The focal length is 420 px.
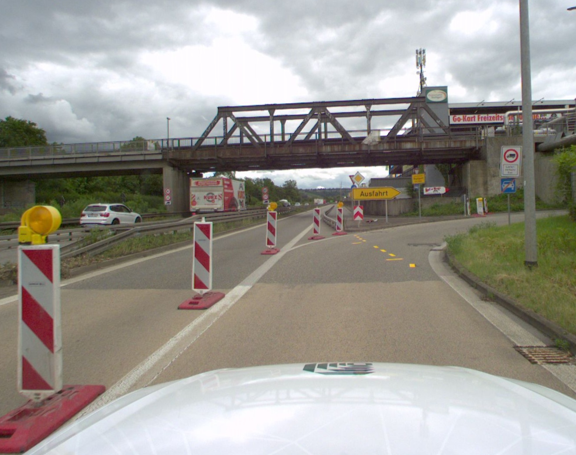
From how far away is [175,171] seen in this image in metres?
44.8

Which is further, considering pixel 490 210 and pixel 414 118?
pixel 414 118

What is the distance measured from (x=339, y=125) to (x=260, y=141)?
1120cm

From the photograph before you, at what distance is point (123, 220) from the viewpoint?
89.9 ft

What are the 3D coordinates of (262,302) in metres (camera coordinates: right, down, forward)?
(-0.36, 1.14, 6.78)

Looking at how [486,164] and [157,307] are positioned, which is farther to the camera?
[486,164]

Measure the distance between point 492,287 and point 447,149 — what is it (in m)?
36.0

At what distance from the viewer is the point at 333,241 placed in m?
16.5

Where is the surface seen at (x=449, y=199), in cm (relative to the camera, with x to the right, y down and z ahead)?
(1512, -254, 3802)

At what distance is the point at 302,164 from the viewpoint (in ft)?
142

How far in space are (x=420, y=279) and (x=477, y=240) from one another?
5.72 m

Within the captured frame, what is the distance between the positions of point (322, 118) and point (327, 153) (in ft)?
26.7

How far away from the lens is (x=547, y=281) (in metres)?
6.03

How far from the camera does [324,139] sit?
1895 inches

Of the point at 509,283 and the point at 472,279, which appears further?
the point at 472,279

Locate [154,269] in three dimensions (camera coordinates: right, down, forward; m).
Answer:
(-3.02, 0.94, 10.29)

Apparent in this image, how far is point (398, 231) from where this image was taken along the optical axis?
20717 mm

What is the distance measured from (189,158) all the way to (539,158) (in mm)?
33320

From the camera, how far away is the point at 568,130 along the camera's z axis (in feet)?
117

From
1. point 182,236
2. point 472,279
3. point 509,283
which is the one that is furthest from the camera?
point 182,236

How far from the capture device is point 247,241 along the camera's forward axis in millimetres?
17583

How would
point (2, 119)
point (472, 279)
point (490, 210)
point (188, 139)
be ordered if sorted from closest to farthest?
point (472, 279)
point (490, 210)
point (188, 139)
point (2, 119)

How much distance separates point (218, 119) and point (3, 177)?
2633cm
